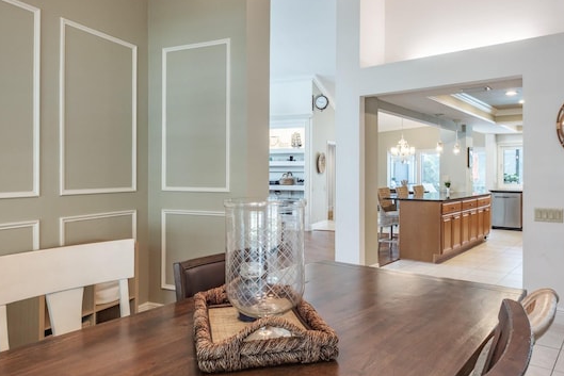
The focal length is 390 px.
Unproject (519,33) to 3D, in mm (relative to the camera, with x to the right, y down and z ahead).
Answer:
(2421, -1575, 3964)

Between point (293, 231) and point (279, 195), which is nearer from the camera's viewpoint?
point (293, 231)

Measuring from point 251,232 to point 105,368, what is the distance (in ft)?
1.51

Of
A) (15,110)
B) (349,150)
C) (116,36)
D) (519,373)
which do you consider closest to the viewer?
(519,373)

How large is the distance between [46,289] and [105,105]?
177 centimetres

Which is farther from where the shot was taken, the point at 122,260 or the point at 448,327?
the point at 122,260

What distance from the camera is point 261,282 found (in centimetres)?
107

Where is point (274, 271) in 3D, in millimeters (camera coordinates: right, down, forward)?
(-20, 222, 1060)

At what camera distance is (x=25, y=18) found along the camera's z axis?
2.29m

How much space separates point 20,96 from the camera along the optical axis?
90.0 inches

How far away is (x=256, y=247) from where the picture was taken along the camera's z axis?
107 cm

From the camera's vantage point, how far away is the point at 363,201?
15.4 feet

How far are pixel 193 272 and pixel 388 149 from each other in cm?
1241

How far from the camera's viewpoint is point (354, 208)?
469cm

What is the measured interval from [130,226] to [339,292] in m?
2.06

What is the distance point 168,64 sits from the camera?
310 centimetres

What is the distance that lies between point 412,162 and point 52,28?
39.2 feet

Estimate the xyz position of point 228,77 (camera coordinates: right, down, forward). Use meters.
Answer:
(-0.39, -0.82, 2.90)

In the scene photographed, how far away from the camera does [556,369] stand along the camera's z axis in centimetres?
264

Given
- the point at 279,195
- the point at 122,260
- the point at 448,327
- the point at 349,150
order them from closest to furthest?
the point at 448,327 < the point at 122,260 < the point at 349,150 < the point at 279,195

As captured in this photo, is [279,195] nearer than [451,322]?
No

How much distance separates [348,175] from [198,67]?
7.72 feet

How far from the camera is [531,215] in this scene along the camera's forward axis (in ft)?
11.7
